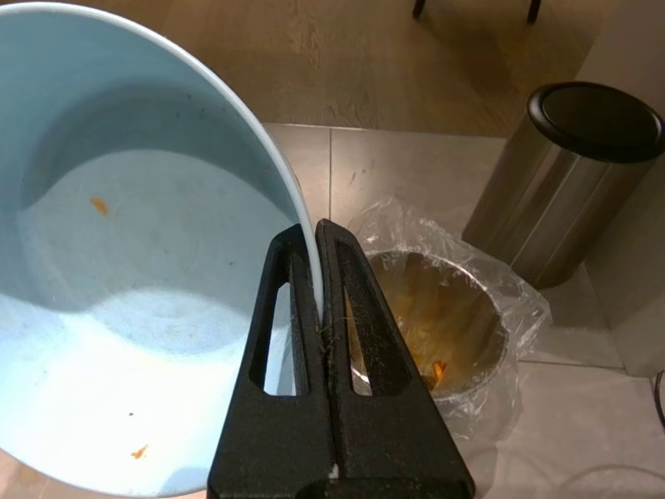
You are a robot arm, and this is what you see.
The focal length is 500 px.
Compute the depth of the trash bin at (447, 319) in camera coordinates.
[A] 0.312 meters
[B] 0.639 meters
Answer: [B] 0.639 meters
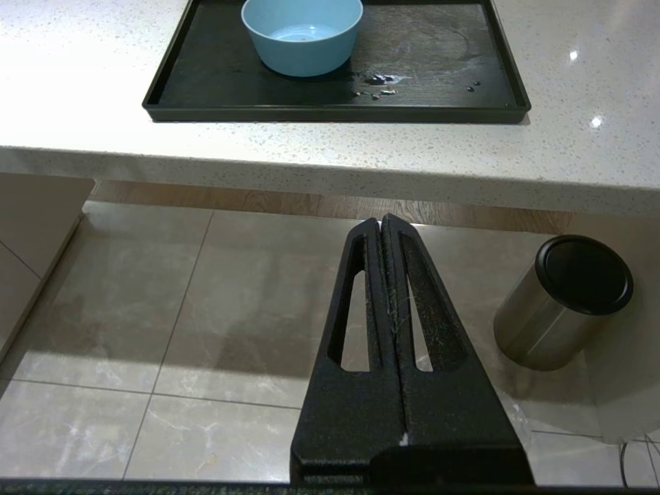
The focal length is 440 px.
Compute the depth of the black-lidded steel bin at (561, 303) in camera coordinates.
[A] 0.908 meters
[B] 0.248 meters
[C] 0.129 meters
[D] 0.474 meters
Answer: [A] 0.908 meters
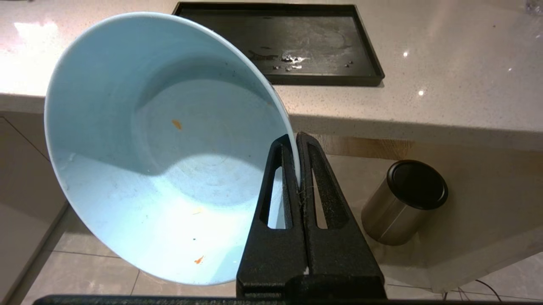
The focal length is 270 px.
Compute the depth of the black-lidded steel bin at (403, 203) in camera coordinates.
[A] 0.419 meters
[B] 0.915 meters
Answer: [B] 0.915 meters
